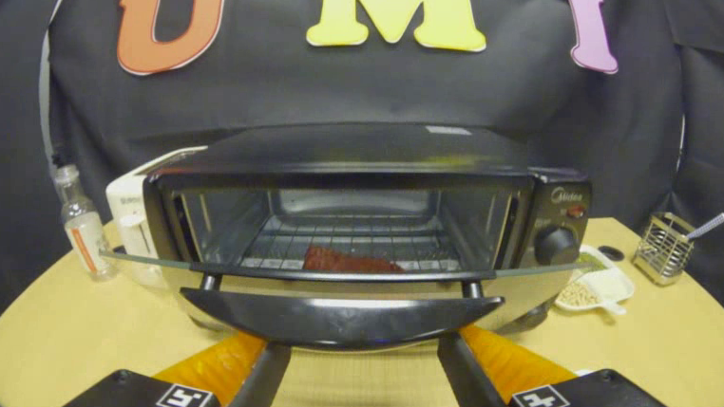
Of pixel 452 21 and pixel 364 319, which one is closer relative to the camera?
pixel 364 319

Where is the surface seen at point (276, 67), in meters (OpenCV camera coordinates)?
(-0.159, -0.289, 0.499)

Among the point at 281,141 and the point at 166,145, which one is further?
the point at 166,145

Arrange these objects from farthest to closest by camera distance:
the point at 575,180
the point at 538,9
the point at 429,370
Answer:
the point at 538,9
the point at 429,370
the point at 575,180

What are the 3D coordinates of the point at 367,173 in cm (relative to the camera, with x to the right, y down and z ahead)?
(0.3, -2.1, 18.7)

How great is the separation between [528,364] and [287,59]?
590mm

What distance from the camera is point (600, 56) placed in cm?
45.8

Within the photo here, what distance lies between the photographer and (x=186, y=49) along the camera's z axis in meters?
0.461

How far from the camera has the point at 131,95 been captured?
47.9 cm

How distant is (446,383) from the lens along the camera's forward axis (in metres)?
0.223

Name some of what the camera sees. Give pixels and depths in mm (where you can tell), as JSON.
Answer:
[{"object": "pale-handled utensil", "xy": [707, 227]}, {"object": "white boxy appliance", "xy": [130, 213], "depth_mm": 279}, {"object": "wire rack", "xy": [350, 240]}, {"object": "orange-marked label", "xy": [82, 225]}, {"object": "small wire mesh holder", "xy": [664, 246]}]

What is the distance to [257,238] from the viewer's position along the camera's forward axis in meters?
0.367

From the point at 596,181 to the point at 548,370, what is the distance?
2.460 ft

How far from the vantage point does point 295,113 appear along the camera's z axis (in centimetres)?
53.2

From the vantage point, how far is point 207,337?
26.7 cm

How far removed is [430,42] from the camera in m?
0.494

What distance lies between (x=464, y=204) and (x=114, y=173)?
73.8cm

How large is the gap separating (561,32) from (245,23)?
26.47 inches
